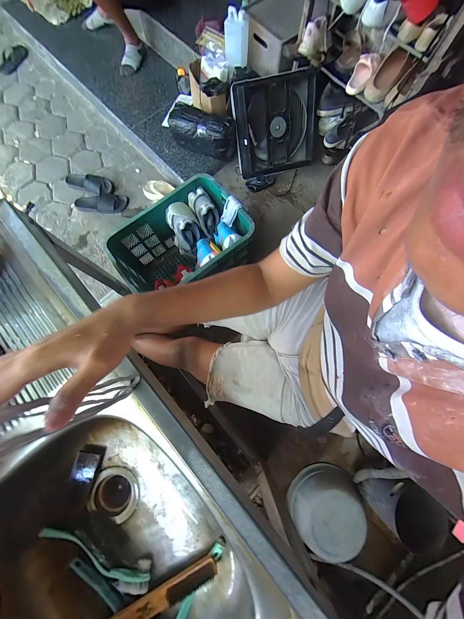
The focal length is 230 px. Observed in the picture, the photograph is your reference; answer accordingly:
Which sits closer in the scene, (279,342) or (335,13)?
(279,342)

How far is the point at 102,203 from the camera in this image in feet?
4.249

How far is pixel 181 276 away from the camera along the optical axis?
3.037 feet

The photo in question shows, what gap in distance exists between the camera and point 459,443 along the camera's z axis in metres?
0.176

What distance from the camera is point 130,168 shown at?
137.4 centimetres

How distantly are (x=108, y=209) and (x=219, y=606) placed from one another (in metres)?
1.601

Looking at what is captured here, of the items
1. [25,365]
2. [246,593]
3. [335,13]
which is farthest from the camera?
[335,13]

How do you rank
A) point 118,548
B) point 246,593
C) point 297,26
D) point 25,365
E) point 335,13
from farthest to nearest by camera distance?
1. point 297,26
2. point 335,13
3. point 118,548
4. point 246,593
5. point 25,365

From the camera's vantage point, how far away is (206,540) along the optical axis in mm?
471

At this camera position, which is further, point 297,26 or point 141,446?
point 297,26

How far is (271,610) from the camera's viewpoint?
0.341 m

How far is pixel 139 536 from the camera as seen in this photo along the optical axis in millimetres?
475

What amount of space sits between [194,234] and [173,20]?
5.874ft

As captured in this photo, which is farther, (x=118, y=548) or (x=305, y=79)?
(x=305, y=79)

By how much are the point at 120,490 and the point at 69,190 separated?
155.6 cm

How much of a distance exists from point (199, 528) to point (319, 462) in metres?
0.780

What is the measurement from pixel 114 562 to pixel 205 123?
1551 mm

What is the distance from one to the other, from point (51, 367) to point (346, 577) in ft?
4.855

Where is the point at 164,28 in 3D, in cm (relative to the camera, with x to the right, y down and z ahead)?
(-38.2, -159.0, 128.3)

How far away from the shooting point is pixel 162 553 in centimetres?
46.9

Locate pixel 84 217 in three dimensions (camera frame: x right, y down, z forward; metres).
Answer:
(-0.853, -0.533, 1.310)

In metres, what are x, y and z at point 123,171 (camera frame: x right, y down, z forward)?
(-0.662, -0.846, 1.386)

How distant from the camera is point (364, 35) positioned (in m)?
0.936
